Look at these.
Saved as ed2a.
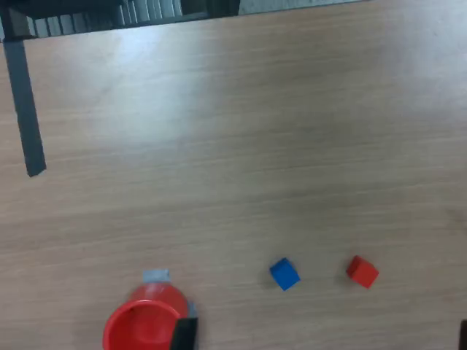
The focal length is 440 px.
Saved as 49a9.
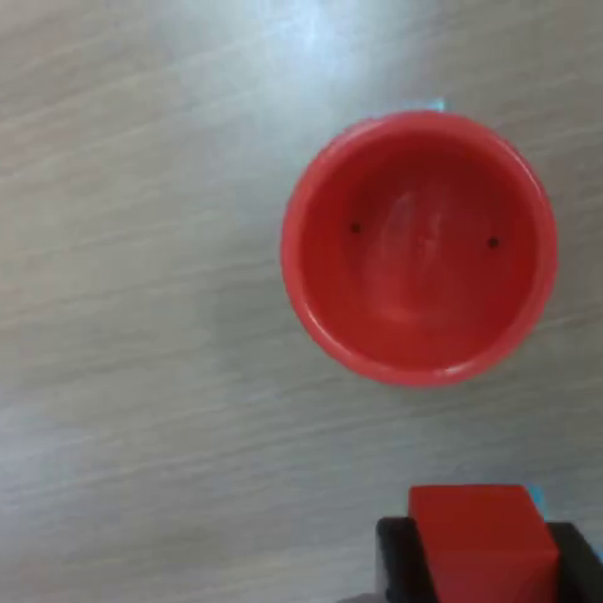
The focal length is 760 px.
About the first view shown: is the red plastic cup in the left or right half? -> Left.
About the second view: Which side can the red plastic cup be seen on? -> Right.
